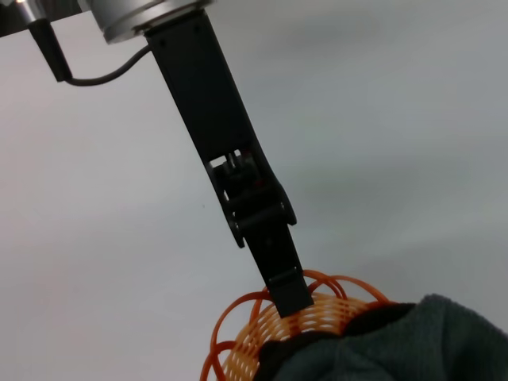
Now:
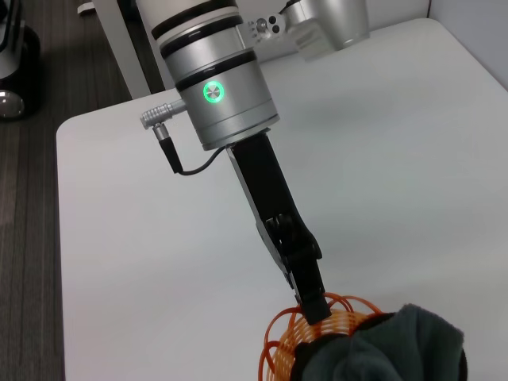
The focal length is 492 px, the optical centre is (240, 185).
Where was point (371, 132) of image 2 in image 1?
[373, 49]
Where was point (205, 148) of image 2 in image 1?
[107, 39]
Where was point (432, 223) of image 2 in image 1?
[450, 164]
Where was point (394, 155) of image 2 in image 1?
[402, 78]
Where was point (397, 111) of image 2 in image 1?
[406, 22]
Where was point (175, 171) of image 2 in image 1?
[58, 79]
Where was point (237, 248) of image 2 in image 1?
[200, 199]
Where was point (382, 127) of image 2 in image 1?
[387, 42]
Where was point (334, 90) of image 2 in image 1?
out of view
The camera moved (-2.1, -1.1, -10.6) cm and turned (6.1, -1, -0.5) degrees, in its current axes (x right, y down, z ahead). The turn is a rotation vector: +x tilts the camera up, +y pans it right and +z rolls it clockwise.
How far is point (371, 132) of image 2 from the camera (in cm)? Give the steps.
Same point in image 1: (373, 49)
Lens distortion: small
With the camera's turn undone = (373, 49) rotated by (-6.1, 1, 0.5) degrees = (380, 105)
Disparity in y = 105 − 132 = -27 px
Pixels from centre = 105 − 185 = -80 px
Depth = (focal length × move down − pixels from centre × move ahead) / disparity = (492 × (-1.1) − (-80) × (-10.6)) / (-27) = (-541.2 − 848) / (-27) = -1389.2 / (-27) = 51.5 cm
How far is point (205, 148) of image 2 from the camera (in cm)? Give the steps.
Same point in image 1: (107, 39)
Lens distortion: small
With the camera's turn undone = (107, 39) rotated by (-6.1, 1, 0.5) degrees = (120, 94)
Disparity in x = 120 − 205 = -85 px
Pixels from centre = 120 − 240 = -120 px
Depth = (focal length × move right − pixels from centre × move ahead) / disparity = (492 × (-2.1) − (-120) × (-10.6)) / (-85) = (-1033.2 − 1272) / (-85) = -2305.2 / (-85) = 27.1 cm
